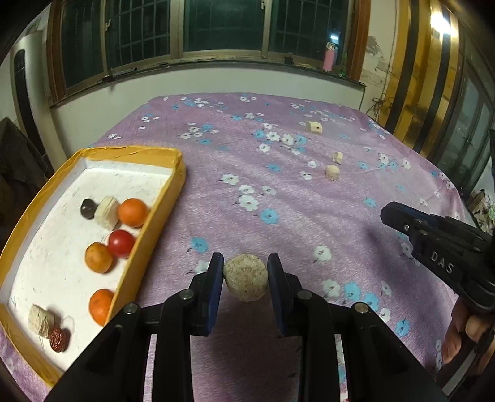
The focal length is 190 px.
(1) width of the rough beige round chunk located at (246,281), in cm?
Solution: 2.5 centimeters.
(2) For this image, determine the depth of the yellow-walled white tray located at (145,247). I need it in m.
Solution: 0.145 meters.
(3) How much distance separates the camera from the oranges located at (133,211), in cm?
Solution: 16.9 centimeters.
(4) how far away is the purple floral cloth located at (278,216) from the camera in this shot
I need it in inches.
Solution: 8.3 inches.
